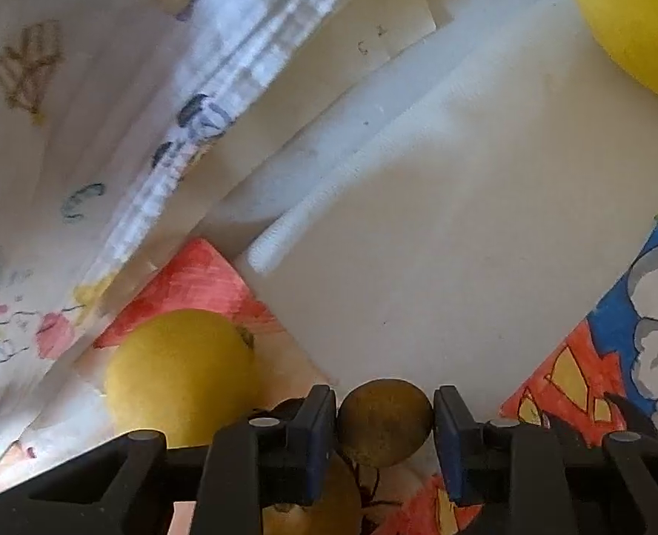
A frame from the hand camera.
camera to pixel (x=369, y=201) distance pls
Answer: From where the picture was taken, pixel (x=369, y=201) is about 250 millimetres away.
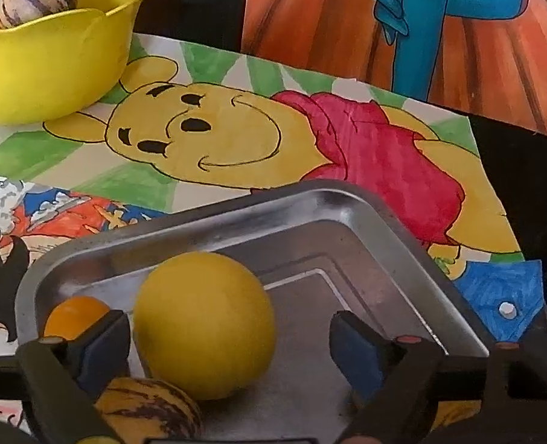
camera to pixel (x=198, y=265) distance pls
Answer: From where the picture was taken, pixel (x=198, y=265) is about 156 millimetres away.
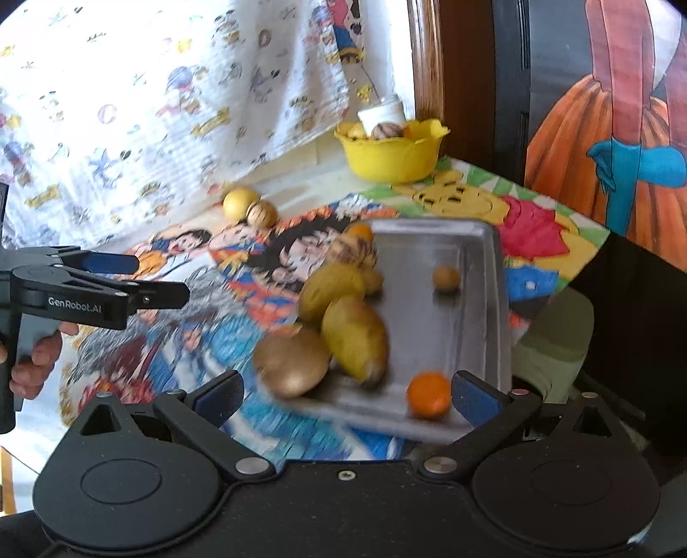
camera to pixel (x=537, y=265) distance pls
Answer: From where the picture was taken, pixel (x=537, y=265) is about 336 millimetres away.
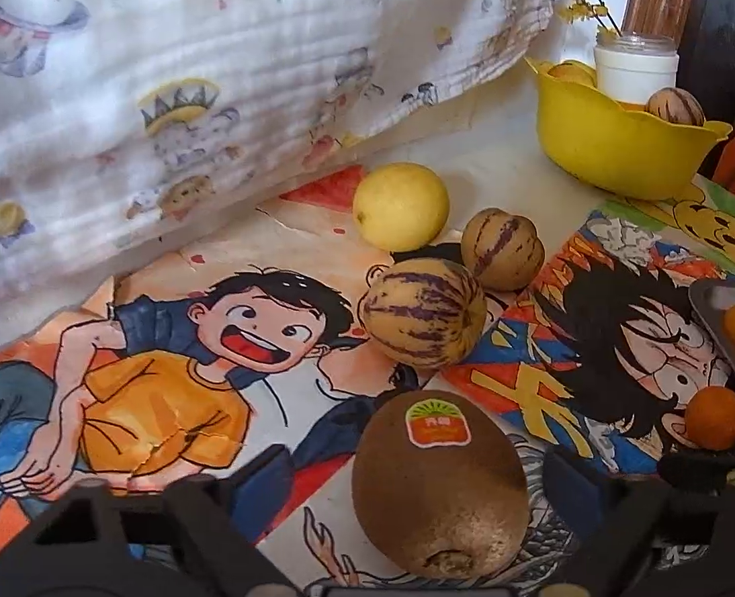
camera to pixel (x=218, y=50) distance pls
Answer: From where the picture was taken, pixel (x=218, y=50) is about 177 millimetres away.
